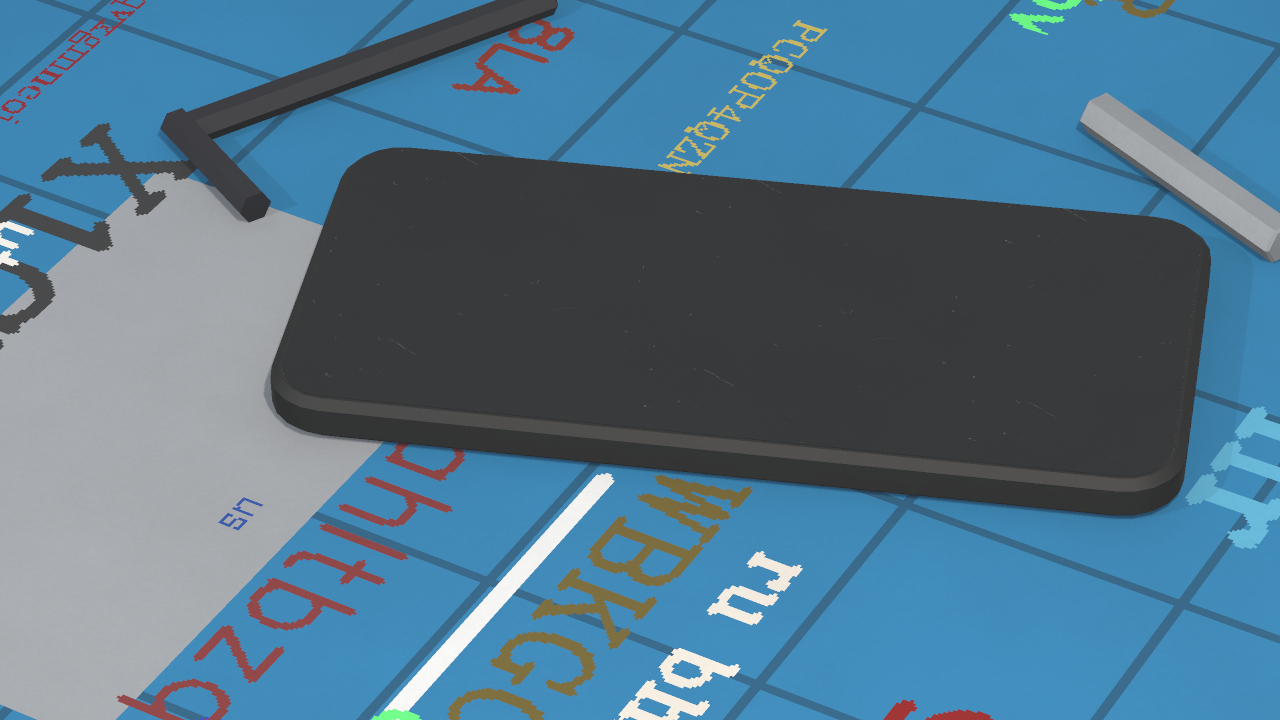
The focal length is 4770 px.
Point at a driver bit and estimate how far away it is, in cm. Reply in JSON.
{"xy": [1184, 174], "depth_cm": 84.4}
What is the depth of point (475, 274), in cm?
82.1
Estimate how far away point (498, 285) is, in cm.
81.8
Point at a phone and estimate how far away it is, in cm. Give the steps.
Location: (751, 330)
Edges: (303, 281), (1197, 372)
Size in pixels = √((1197 − 303)² + (372 − 281)²) = 899 px
Actual size ≈ 15.4 cm
Depth = focal length × actual size ÷ size in pixels = 4770 × 15.4 ÷ 899 = 81.7 cm
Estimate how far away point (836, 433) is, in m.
0.79
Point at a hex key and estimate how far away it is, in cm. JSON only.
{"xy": [326, 84], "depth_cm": 87.3}
